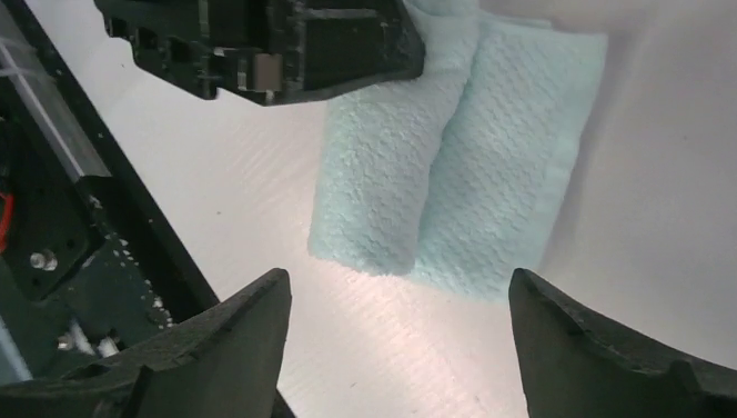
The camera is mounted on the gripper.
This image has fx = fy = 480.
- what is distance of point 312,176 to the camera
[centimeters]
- 25.1 cm.
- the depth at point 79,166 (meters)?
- The depth is 0.313 m.
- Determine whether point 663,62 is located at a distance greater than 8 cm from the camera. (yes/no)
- Yes.
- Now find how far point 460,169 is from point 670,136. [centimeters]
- The distance is about 8.6 cm.
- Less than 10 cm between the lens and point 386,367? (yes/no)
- No.
